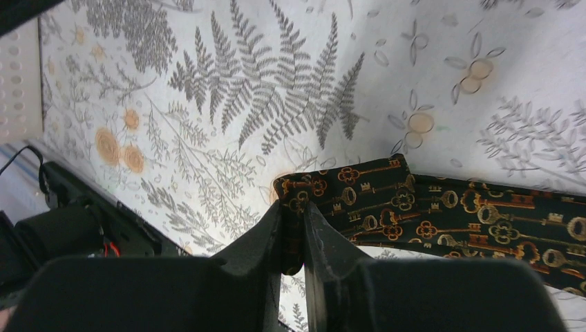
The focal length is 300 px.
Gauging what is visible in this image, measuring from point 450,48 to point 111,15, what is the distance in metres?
0.264

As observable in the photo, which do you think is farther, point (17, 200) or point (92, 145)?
point (17, 200)

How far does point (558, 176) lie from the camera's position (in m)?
0.141

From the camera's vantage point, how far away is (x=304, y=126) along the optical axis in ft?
0.639

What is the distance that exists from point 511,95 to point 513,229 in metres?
0.064

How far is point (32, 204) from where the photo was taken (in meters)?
0.432

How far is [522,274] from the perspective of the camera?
1.28 inches

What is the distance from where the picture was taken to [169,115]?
249mm

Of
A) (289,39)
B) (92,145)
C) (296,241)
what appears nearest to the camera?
(296,241)

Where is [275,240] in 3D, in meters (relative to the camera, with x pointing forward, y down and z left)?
(0.094, 0.022, 0.006)

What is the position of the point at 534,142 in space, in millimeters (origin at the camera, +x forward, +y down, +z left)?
(141, -13, -114)

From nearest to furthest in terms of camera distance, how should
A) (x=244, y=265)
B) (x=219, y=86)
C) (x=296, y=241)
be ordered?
(x=244, y=265) < (x=296, y=241) < (x=219, y=86)

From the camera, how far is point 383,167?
15.3 cm

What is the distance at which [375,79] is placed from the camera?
0.167 metres

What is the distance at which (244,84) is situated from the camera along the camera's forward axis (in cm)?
20.7

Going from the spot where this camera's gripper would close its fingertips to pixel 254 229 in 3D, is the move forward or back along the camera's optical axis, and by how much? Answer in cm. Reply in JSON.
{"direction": "back", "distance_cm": 4.7}

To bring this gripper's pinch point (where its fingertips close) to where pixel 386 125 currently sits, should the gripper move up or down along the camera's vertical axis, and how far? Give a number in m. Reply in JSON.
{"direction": "up", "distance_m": 0.043}

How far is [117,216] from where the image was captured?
1.036 feet

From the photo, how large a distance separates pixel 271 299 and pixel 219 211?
18.2cm

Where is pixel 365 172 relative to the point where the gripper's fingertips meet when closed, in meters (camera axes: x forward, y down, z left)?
(0.002, -0.017, -0.036)

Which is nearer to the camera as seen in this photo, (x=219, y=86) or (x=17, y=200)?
(x=219, y=86)

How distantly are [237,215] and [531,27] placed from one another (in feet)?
0.705

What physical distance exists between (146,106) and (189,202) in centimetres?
9.2

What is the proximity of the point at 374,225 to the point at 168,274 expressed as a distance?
0.432 feet

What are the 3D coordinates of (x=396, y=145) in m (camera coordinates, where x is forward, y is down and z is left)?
(0.171, -0.014, -0.058)

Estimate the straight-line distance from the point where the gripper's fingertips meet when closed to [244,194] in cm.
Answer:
9.5

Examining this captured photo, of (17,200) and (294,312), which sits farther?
(17,200)
